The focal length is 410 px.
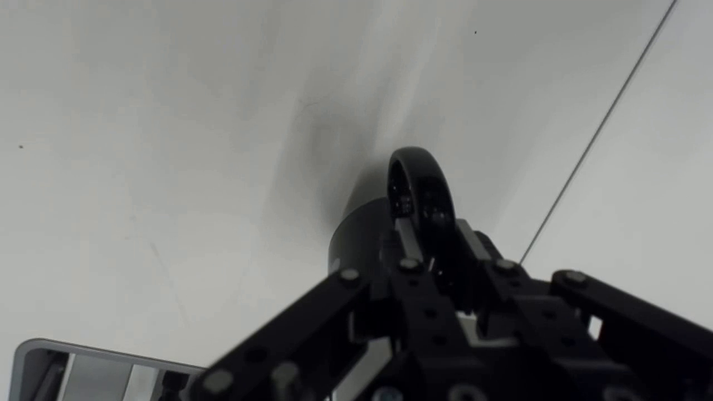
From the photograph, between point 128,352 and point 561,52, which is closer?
point 561,52

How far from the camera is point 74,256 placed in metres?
0.272

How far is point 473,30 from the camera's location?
0.823 ft

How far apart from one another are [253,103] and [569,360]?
0.721 ft

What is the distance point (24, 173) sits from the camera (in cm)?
24.9

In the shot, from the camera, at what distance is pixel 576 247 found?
0.310m

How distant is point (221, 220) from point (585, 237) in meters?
0.265

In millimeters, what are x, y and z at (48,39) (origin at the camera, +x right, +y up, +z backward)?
(-169, 90, -224)

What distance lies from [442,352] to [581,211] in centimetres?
26.0

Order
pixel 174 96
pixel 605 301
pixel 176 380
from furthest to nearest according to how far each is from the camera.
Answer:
1. pixel 176 380
2. pixel 174 96
3. pixel 605 301

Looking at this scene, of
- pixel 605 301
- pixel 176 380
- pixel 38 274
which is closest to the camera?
pixel 605 301

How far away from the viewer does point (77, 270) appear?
27.5 cm

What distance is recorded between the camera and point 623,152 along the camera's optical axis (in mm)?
285

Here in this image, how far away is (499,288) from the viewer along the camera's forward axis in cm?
11.6

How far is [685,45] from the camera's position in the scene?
0.262 meters

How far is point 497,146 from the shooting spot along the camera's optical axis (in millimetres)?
276

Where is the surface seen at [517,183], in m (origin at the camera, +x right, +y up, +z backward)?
(0.113, 0.013, -0.287)

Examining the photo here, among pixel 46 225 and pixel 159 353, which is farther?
pixel 159 353

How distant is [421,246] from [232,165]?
0.520ft

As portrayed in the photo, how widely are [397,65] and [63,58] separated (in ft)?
0.625

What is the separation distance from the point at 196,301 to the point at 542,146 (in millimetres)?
265

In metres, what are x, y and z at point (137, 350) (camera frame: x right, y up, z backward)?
(-0.161, -0.108, -0.299)

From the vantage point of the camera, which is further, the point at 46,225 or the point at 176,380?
the point at 176,380
